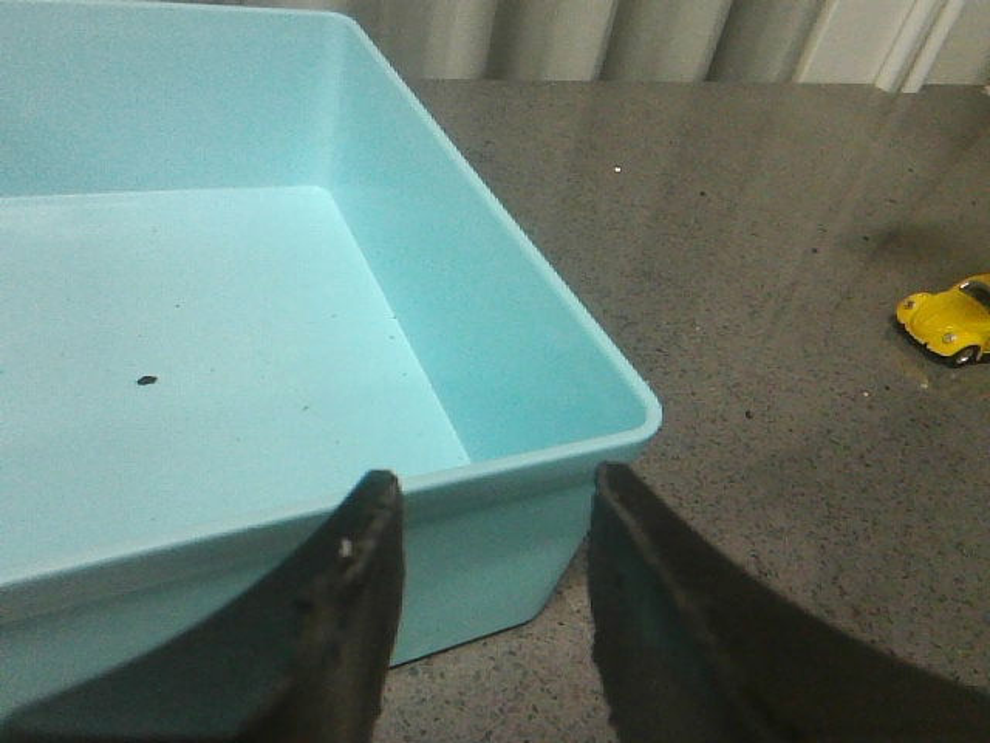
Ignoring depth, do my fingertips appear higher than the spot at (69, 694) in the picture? yes
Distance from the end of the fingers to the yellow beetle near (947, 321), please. roughly 43.7 cm
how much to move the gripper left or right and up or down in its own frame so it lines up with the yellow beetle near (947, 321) right: 27.3 cm; down: 7.8 cm
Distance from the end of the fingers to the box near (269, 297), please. roughly 28.0 cm
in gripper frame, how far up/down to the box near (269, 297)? down: 3.8 cm
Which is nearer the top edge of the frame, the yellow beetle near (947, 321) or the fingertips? the yellow beetle near (947, 321)
